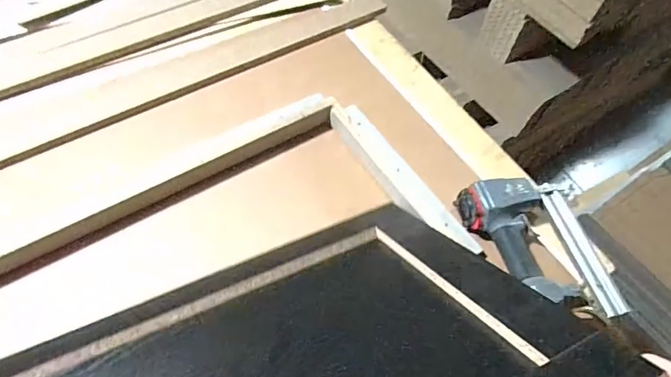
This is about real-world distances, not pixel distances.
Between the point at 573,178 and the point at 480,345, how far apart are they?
1.581 m

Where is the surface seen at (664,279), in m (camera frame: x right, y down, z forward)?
(0.785, 0.218, 1.086)

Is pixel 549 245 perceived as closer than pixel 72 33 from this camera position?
Yes

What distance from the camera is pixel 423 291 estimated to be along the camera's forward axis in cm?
52.3

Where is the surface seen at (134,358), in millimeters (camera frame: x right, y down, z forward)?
(-223, 188, 505)

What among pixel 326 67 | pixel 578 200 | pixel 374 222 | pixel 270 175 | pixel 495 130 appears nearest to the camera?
pixel 374 222

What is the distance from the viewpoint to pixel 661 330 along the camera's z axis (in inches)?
46.47

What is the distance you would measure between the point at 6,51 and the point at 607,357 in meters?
0.946

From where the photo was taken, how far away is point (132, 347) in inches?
20.33

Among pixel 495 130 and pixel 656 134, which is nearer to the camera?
pixel 495 130

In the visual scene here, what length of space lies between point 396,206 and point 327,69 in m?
0.338

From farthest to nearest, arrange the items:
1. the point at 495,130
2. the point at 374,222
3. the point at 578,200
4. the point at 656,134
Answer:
the point at 656,134 → the point at 578,200 → the point at 495,130 → the point at 374,222

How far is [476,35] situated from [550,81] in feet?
0.746

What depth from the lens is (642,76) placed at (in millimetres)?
1625

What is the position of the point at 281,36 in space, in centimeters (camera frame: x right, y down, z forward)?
(-10.7, -30.2, 90.6)

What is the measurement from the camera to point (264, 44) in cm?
89.9

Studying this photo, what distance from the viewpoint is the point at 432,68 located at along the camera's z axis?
1.424 meters

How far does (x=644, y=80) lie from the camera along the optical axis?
1661mm

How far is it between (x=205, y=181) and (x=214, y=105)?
16.6 cm

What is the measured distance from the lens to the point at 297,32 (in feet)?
2.995

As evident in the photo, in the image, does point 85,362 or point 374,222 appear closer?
point 85,362

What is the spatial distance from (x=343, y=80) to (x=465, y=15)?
0.552 meters

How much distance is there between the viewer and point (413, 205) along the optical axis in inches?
26.44
